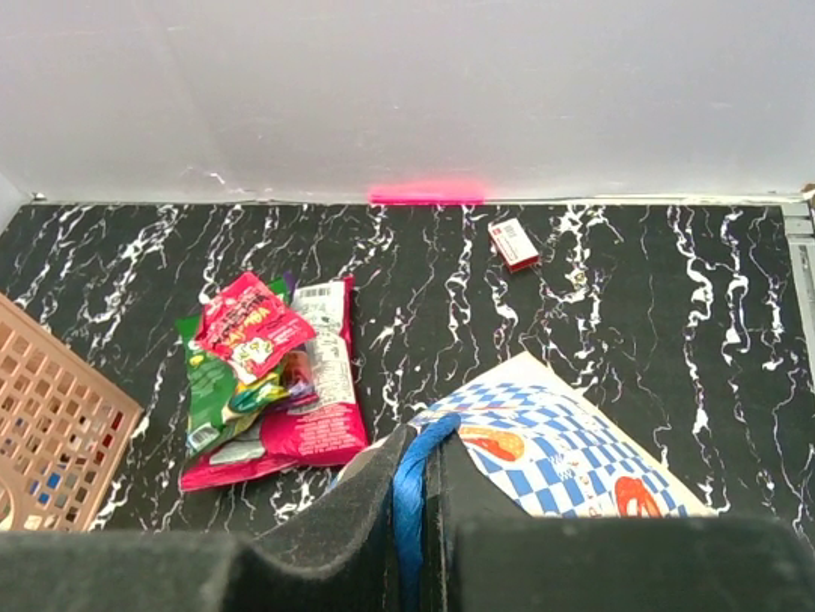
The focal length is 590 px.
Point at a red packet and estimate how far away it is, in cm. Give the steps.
Position in the image: (249, 327)
Edges: (225, 360), (279, 299)
Apparent size = √((279 − 225)² + (360 − 299)²) = 81 px
Real size ≈ 8.0 cm
Depth = focal length × real size / apparent size = 590 × 8.0 / 81 = 58.3 cm
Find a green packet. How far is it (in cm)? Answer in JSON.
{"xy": [226, 406], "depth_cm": 55.3}
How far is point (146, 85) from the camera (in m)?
0.73
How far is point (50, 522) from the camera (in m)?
0.57
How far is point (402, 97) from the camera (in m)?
0.70
